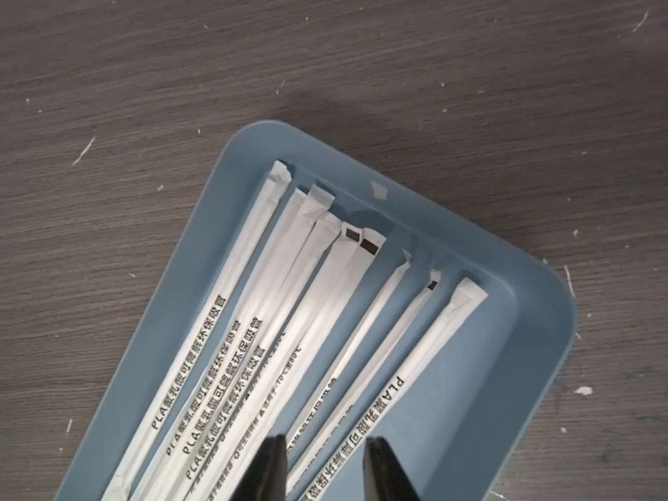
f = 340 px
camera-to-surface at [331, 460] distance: 0.199 meters
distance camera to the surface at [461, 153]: 0.195 meters
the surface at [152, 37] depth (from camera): 0.228 meters
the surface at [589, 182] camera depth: 0.184 meters
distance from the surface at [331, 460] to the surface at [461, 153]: 0.181 meters
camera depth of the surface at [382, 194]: 0.179 meters
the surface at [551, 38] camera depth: 0.189 meters
